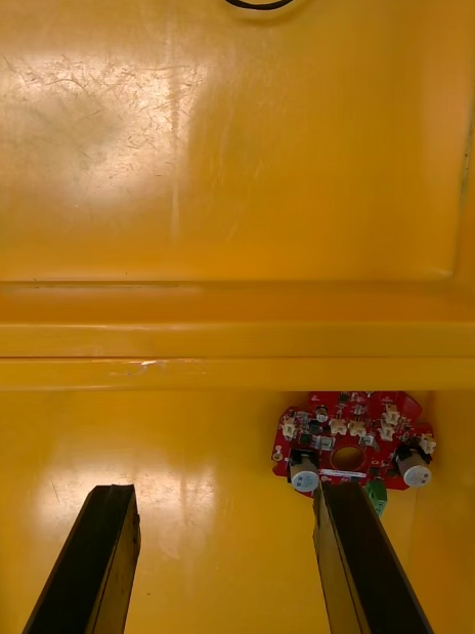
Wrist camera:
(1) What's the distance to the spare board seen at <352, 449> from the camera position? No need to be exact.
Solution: The camera is 10 in from the spare board seen at <352, 449>.
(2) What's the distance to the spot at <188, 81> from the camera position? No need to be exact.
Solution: The camera is 8 in from the spot at <188, 81>.
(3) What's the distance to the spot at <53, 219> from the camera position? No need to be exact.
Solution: The camera is 8 in from the spot at <53, 219>.
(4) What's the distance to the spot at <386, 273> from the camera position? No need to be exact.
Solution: The camera is 9 in from the spot at <386, 273>.
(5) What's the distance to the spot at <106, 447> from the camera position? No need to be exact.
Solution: The camera is 10 in from the spot at <106, 447>.
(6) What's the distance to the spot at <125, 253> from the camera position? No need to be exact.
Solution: The camera is 9 in from the spot at <125, 253>.
